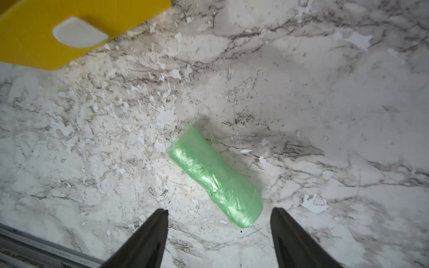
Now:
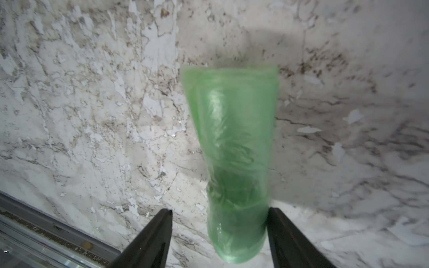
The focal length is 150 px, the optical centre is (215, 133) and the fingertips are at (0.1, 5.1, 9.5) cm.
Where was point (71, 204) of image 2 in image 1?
[90, 231]
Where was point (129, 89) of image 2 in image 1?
[146, 138]
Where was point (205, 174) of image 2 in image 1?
[193, 186]
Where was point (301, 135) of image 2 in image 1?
[242, 154]
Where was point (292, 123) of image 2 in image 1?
[237, 148]
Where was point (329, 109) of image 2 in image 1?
[252, 139]
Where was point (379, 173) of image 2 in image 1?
[285, 170]
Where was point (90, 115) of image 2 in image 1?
[119, 156]
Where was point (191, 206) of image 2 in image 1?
[186, 212]
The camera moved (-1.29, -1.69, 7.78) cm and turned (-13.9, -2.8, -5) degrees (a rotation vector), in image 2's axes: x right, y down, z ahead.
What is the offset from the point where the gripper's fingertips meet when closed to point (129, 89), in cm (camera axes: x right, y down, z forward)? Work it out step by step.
In image 1: (146, 138)
Lens distortion: small
Without the rotation = (146, 138) rotated by (13.9, 2.8, 5) degrees = (154, 96)
Parallax in x = 154 - 129 = 25 px
Pixels from centre = 154 - 215 = -61 px
Depth = (focal length · move right - pixels from centre · move ahead) / parallax = (150 · (-1.29) - (-61) · 7.78) / 25 = (-193.5 - (-474.58)) / 25 = 281.08 / 25 = 11.2 cm
Right of the camera ≈ -6.5 cm
Down from the camera ≈ -3.0 cm
Offset = (right, down, depth) - fingertips = (-6.5, -3.0, 11.2) - (0.1, 5.1, 9.5) = (-6.6, -8.1, 1.7) cm
Is that point where the fingertips would close? no
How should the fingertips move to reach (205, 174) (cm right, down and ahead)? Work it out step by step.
In image 1: (193, 186)
Lens distortion: small, but non-square pixels can throw off triangulation
Estimated depth ≈ 11.6 cm
Right of the camera ≈ -0.8 cm
Down from the camera ≈ 3.0 cm
Offset = (right, down, depth) - fingertips = (-0.8, 3.0, 11.6) - (0.1, 5.1, 9.5) = (-0.9, -2.1, 2.1) cm
Is that point where the fingertips would close? no
